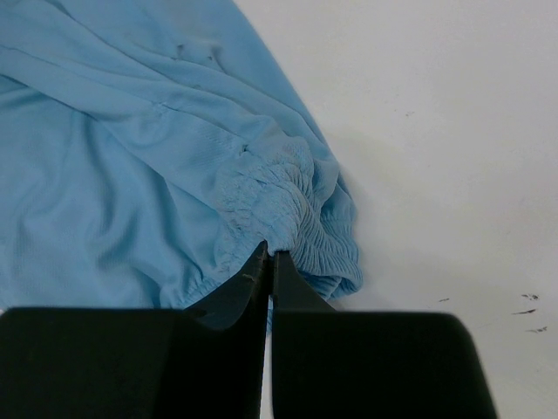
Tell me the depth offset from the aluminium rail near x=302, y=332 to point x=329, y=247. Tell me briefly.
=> This photo doesn't show any aluminium rail.
What is the distance between the camera and the bunched stretchy waistband near x=279, y=201? Answer in a sentence.
=> The scene depth at the bunched stretchy waistband near x=279, y=201 is 0.166 metres.
